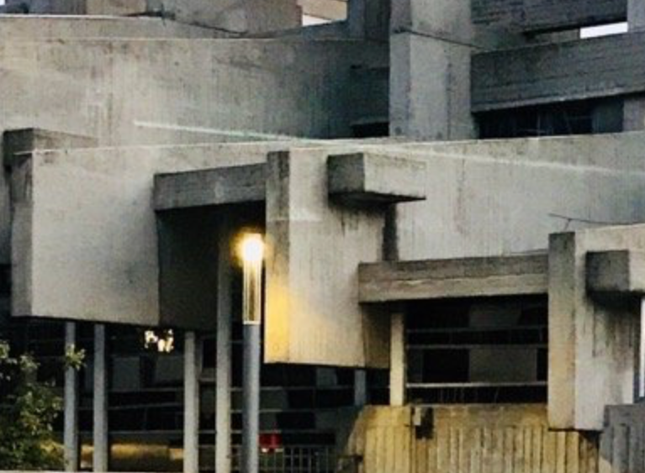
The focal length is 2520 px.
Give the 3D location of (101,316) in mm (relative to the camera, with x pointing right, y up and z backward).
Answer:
(-2809, -1014, -32044)

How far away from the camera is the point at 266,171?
101ft

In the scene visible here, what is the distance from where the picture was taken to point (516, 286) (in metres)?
29.5

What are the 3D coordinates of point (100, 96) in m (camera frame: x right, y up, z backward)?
(-3.09, 1.96, -35.04)

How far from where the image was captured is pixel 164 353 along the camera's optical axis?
35630 mm

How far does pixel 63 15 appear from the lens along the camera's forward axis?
1640 inches

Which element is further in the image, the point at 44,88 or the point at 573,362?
the point at 44,88

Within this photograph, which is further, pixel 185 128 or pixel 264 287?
pixel 185 128

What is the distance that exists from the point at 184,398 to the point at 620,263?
8.92 metres

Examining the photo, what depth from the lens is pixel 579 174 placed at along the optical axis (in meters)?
34.9

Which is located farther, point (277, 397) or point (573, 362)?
point (277, 397)

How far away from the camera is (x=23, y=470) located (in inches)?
1240

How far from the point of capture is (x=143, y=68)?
35686 mm

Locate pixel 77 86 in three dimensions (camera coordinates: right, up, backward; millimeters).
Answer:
(-3372, 2073, -34662)

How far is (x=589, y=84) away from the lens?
3842 centimetres

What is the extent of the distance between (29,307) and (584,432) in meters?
6.95

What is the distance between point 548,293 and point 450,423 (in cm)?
280

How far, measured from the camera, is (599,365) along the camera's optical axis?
2887 centimetres

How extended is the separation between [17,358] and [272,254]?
7522 millimetres

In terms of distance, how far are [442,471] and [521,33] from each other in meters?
13.3

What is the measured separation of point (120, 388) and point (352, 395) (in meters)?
4.35
